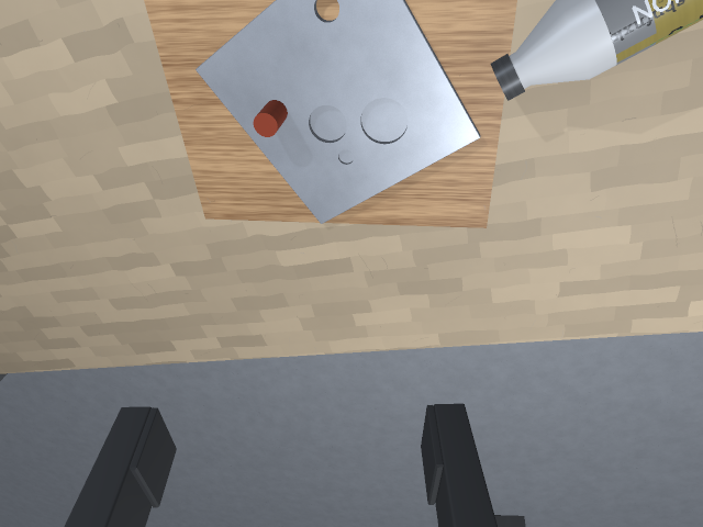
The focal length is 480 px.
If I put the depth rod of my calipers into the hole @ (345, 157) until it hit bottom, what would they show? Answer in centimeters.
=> 0.3
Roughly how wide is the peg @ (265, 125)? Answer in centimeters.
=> 2.0
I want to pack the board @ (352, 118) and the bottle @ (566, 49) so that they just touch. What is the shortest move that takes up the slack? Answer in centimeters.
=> 3.3
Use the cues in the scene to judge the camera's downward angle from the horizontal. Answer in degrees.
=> 52
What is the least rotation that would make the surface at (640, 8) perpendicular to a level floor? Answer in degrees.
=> 79
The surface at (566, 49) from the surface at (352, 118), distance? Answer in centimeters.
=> 16.9
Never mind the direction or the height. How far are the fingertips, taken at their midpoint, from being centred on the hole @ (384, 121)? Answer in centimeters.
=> 2.6
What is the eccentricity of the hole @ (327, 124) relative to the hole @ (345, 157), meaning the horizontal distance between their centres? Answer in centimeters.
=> 3.3
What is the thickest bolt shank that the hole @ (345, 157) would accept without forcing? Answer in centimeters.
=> 1.4
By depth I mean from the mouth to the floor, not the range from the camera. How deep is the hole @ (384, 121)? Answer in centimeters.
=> 0.5
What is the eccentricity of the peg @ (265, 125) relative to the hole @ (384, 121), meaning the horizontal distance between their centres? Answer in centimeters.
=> 9.4
